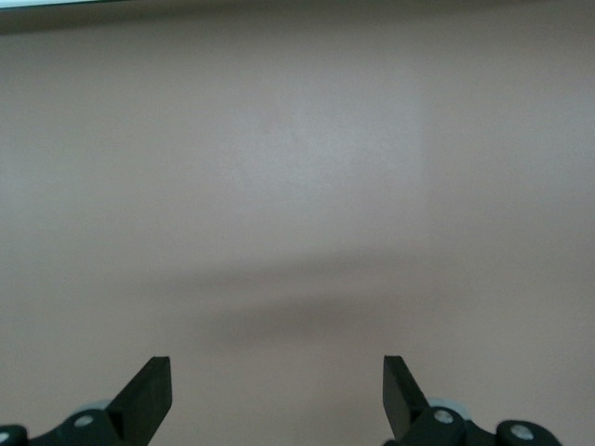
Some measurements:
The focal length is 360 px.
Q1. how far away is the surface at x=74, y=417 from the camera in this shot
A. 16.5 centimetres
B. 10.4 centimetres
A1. B

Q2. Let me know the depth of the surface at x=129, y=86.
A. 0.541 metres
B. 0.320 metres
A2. A

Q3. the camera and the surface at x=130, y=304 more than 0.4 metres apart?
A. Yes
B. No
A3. A

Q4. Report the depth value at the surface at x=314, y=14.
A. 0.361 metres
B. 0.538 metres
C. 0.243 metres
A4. B

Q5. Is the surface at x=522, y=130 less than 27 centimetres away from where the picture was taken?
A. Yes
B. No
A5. B

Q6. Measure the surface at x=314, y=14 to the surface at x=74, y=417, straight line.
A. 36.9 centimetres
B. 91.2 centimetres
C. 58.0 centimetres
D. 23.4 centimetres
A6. C

